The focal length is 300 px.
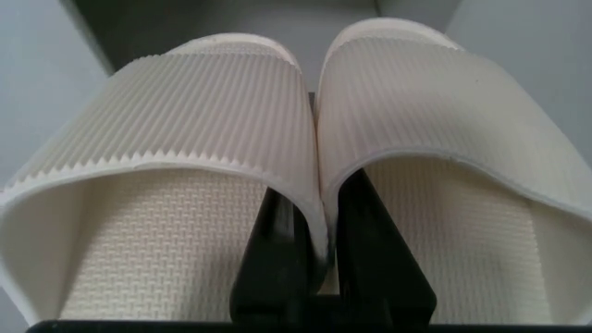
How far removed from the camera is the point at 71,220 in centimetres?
11.7

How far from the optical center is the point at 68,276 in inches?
4.63

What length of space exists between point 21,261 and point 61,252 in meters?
0.014

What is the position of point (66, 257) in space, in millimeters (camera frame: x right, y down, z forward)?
(-90, 37, 118)

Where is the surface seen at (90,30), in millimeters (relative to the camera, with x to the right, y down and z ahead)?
(-148, -97, 217)

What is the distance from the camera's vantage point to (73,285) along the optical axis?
0.383 ft

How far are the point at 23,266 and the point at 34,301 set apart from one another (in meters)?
0.013

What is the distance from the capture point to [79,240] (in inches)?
4.77

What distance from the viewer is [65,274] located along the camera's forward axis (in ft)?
0.384

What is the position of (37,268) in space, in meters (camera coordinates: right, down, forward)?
(-0.093, 0.038, 0.108)

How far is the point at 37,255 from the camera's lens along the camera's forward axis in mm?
107

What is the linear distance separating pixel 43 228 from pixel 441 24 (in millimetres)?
253

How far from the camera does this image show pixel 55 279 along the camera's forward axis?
114 mm

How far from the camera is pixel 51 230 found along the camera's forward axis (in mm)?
110

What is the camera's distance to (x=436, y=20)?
0.211 meters
